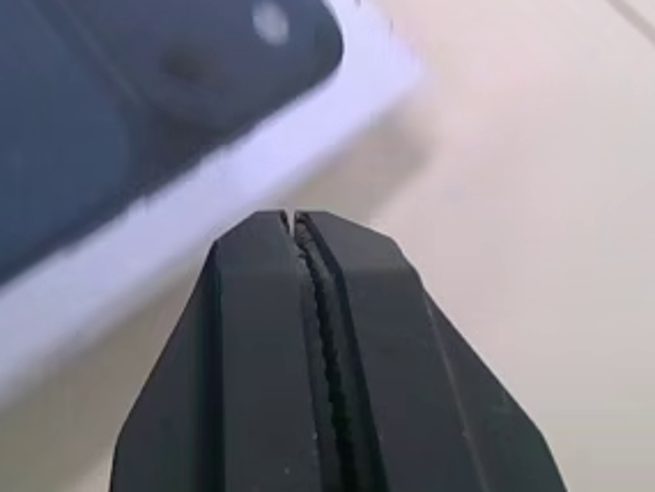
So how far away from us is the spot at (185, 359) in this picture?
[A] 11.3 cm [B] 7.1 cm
[B] 7.1 cm

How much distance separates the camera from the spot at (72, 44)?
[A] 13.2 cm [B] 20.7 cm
[A] 13.2 cm

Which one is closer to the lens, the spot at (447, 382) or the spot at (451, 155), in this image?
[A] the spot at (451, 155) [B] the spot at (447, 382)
[B] the spot at (447, 382)

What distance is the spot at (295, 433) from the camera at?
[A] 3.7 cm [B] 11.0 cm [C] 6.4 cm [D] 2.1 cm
[C] 6.4 cm

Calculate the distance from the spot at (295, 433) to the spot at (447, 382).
1.3 cm

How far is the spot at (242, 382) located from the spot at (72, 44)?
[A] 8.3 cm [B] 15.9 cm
[A] 8.3 cm

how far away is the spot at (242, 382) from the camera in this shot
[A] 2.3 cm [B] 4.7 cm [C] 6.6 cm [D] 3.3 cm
[C] 6.6 cm

